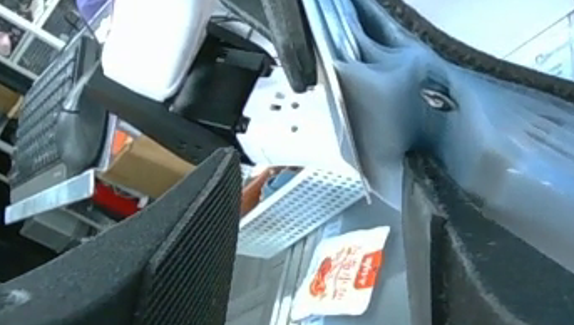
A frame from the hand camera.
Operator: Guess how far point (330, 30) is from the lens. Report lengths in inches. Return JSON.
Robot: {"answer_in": 5}
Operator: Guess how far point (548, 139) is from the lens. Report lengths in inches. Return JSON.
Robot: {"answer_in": 5}
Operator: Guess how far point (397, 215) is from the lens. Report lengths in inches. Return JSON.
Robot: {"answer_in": 33}
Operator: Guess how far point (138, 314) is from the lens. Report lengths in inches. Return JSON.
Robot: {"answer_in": 3}
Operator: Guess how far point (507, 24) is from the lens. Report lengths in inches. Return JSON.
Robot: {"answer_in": 30}
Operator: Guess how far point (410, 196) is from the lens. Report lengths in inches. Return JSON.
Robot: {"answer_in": 5}
